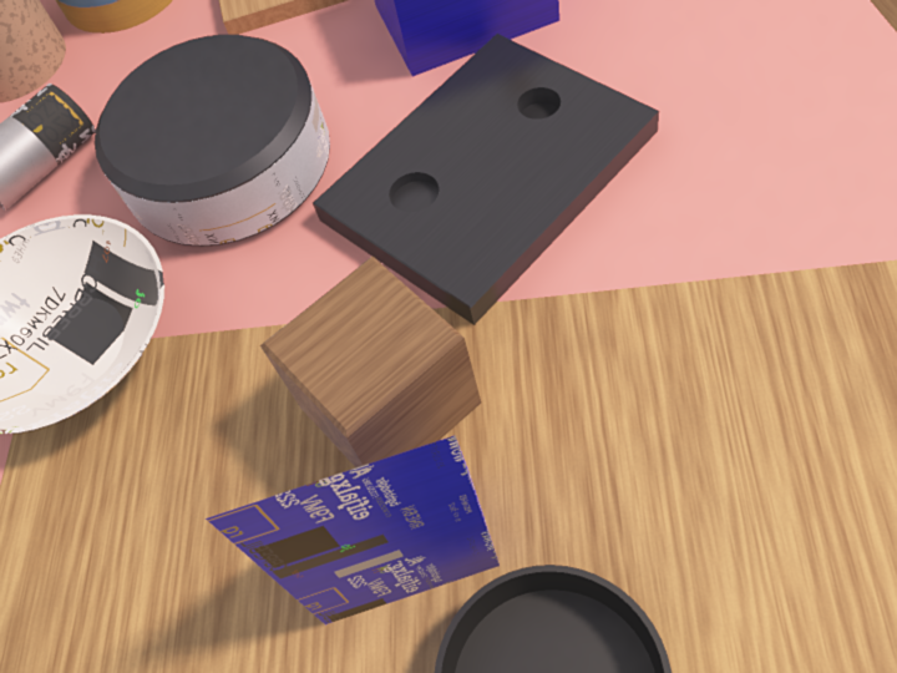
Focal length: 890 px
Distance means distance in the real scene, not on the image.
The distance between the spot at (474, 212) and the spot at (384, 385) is 9.4 centimetres.
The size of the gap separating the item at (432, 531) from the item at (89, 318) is 7.7 centimetres.
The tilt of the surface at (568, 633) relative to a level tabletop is 0°.
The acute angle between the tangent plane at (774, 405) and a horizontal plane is 0°.
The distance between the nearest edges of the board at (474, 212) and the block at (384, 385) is 1.7 centimetres.
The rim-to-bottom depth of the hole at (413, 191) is 0.5 centimetres.
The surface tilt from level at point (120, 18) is 90°.
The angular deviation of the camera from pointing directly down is 32°.
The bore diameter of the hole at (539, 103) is 1.7 centimetres.
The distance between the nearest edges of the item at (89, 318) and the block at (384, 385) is 5.0 centimetres.
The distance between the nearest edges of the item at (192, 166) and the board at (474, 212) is 0.9 centimetres.
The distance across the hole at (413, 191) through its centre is 1.9 centimetres.
